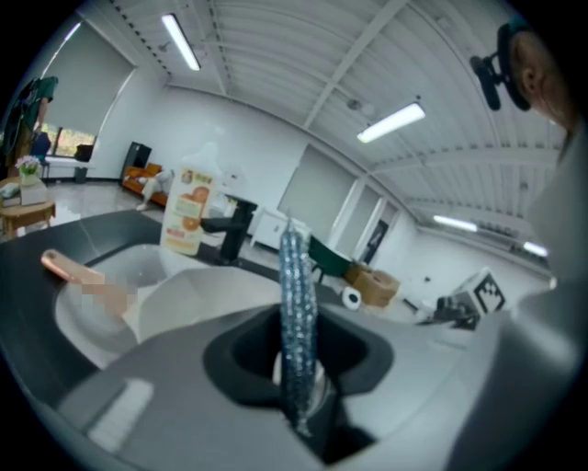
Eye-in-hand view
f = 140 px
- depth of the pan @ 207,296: 0.3 meters.
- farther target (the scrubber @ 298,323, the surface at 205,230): The surface at 205,230.
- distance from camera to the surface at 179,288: 0.2 meters.
